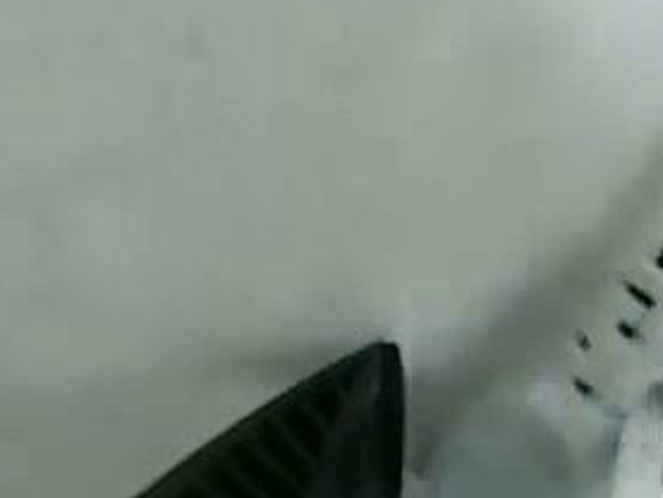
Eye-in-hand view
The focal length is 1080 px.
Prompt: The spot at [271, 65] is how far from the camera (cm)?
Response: 11.7

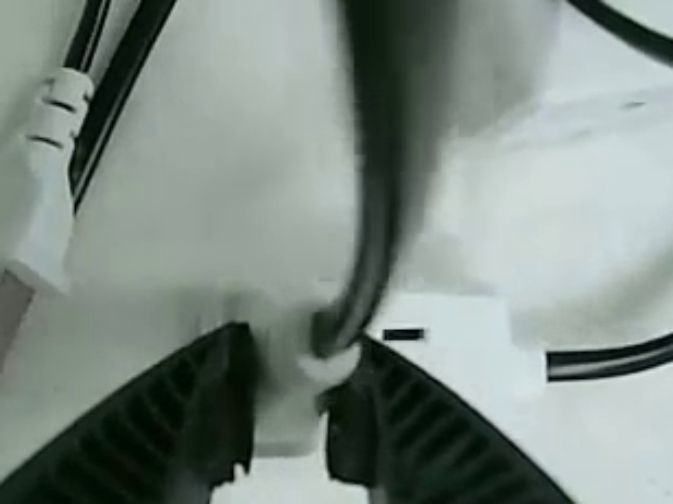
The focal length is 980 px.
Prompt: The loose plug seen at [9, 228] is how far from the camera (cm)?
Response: 15.1

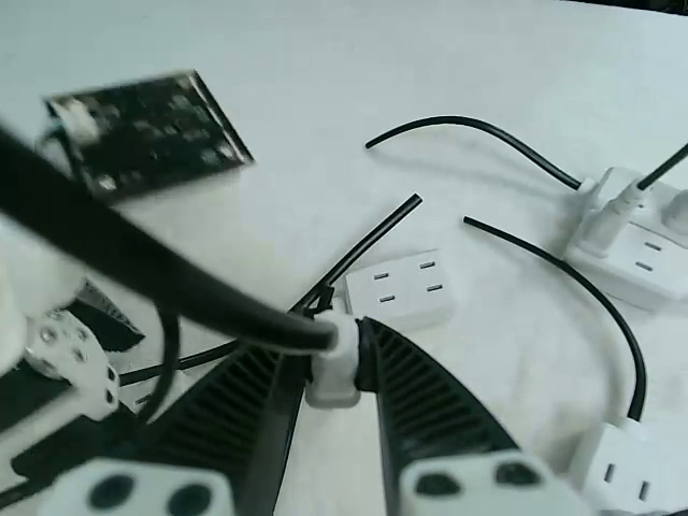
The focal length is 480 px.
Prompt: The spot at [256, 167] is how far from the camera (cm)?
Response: 28.4

